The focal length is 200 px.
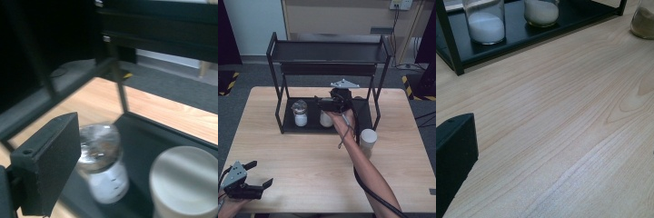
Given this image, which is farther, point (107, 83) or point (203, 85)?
point (203, 85)

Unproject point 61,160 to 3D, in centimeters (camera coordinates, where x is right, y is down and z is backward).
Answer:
(-1.9, 2.1, -8.3)

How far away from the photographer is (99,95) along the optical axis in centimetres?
47.7

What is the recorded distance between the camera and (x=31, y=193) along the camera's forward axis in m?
0.071

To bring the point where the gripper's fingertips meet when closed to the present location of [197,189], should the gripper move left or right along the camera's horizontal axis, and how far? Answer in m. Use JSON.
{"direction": "right", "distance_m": 0.032}

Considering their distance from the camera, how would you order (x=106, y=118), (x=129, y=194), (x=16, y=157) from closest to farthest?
(x=16, y=157)
(x=129, y=194)
(x=106, y=118)

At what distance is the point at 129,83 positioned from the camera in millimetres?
1706

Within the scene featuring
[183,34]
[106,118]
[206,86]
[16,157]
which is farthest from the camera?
[206,86]

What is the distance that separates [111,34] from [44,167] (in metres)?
0.214

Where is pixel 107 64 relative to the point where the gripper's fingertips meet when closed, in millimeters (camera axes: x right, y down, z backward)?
(-28, -72, -186)

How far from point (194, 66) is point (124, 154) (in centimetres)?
154.8

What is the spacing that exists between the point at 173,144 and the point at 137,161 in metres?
0.060

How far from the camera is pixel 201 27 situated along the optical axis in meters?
0.180

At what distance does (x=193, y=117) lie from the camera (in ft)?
1.121

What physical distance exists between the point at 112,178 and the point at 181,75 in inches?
62.89

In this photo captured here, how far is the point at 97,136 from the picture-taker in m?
0.213

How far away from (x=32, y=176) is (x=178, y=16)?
191 mm

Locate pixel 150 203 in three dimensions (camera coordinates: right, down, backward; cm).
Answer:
(5.0, 11.6, -23.6)

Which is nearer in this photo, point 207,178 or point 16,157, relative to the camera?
point 16,157

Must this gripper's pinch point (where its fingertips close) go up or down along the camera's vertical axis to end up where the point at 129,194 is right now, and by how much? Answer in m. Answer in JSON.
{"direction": "down", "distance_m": 0.104}

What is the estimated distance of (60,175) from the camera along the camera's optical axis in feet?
0.272

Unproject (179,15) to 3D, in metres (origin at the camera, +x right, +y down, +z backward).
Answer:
(0.070, -0.093, -0.188)

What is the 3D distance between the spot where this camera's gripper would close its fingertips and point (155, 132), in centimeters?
21.9

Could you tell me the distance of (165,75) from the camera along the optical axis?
169.1 cm

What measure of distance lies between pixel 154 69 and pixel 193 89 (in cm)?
46.6

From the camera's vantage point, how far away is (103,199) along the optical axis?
0.822 feet

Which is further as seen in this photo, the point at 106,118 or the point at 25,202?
the point at 106,118
